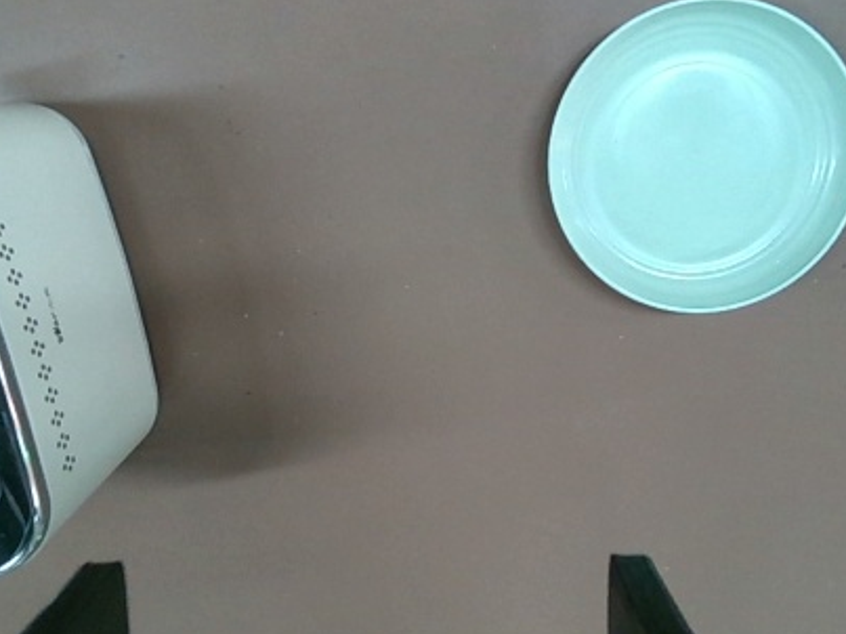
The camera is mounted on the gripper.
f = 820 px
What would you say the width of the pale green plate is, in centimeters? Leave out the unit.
19.9
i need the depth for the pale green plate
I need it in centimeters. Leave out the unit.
52.3
